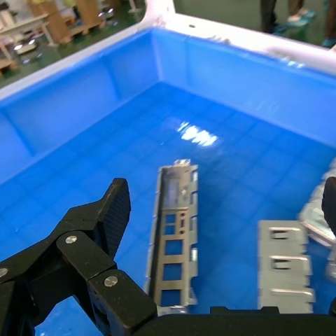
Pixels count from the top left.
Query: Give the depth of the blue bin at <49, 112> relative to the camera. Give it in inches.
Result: Its depth is about 13.5 inches.
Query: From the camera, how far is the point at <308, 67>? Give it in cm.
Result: About 28.1 centimetres.
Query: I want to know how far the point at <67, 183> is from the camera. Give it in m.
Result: About 0.320 metres.
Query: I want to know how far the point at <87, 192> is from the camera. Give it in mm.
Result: Depth: 307 millimetres.
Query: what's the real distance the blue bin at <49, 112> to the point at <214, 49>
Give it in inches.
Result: Roughly 7.5 inches in a straight line.
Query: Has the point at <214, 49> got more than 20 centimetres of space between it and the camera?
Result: Yes
